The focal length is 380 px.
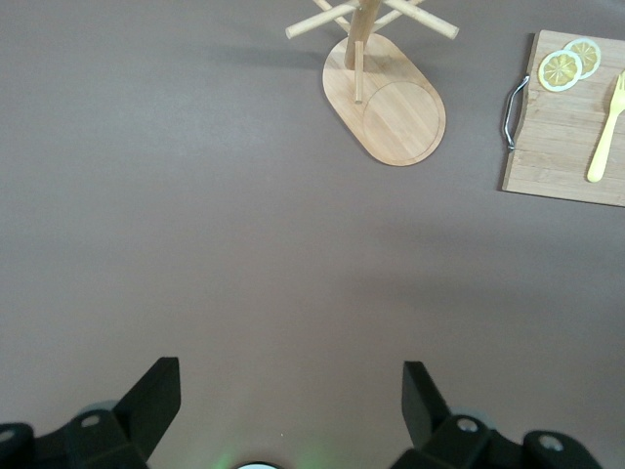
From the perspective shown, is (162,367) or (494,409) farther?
(494,409)

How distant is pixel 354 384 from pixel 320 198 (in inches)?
13.25

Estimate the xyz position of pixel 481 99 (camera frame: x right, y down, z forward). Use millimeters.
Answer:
(261, -218, 589)

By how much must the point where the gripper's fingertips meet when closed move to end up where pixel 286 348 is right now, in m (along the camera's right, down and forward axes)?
(-0.041, 0.131, 0.501)

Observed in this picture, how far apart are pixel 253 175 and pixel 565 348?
0.618 metres

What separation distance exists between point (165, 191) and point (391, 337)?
45.5cm

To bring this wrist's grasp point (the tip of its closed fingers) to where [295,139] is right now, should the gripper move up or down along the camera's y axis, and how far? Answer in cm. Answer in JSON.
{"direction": "up", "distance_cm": 22.0}

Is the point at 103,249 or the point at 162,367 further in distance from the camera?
the point at 103,249

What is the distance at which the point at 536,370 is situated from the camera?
2.190 ft

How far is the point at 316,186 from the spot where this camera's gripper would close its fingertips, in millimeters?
475

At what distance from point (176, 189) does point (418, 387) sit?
0.573m

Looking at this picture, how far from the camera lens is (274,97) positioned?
592 mm

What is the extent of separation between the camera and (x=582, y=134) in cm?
58.4

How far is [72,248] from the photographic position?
638mm

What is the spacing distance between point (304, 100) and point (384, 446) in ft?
2.060

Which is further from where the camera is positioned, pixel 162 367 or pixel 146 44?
pixel 146 44

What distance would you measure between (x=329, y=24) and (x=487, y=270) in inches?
18.46

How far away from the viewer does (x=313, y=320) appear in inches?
25.82

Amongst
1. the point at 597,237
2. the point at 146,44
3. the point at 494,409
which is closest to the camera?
the point at 146,44

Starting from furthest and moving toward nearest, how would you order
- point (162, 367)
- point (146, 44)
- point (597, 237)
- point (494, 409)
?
point (494, 409)
point (597, 237)
point (146, 44)
point (162, 367)

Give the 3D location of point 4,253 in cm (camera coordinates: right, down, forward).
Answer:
(-53.1, 2.5, 64.1)

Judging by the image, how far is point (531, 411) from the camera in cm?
68.2

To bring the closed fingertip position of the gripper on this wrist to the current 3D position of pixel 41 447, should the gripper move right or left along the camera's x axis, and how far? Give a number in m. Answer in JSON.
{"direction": "left", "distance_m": 0.064}

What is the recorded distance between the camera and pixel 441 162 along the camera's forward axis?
0.606m

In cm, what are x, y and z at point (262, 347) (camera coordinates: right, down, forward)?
(-9.4, 19.1, 66.6)

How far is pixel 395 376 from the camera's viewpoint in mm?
672

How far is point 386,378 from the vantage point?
67.3 centimetres
